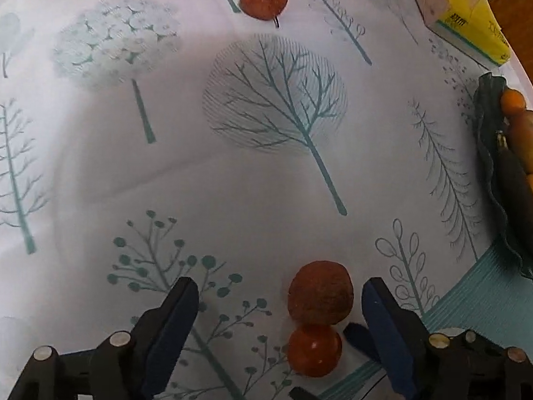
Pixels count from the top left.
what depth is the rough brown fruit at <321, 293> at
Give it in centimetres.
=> 12.3 cm.
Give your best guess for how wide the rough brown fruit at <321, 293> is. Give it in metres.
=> 0.030 m.
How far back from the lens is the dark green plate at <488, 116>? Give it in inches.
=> 8.9 in.
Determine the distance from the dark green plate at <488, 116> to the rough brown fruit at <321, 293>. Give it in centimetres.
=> 25.8 cm.
